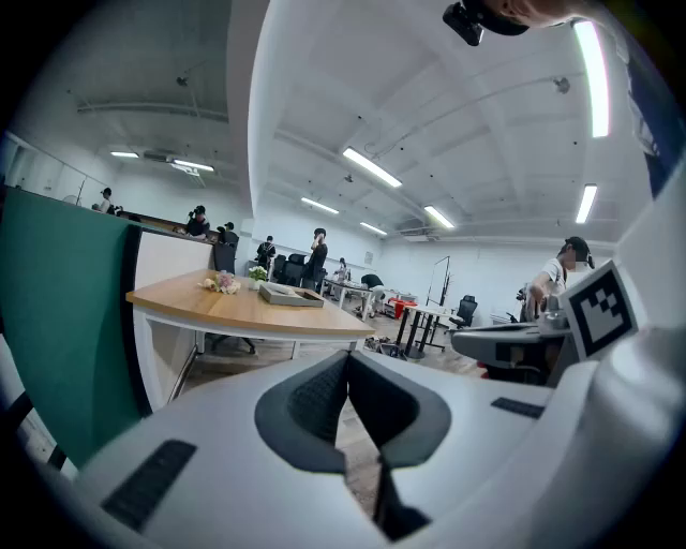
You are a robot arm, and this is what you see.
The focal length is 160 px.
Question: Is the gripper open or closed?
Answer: The gripper's fingertips look closed or very nearly so.

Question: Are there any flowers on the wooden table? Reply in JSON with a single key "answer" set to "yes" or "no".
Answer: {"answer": "yes"}

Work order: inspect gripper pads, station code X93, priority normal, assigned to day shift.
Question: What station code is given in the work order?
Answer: Station code X93

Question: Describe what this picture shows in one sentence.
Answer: A fisheye view from a gripper shows a bright white room with desks, office chairs and several people standing or working around it.

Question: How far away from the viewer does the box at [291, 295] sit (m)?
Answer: Around 0.84 metres.

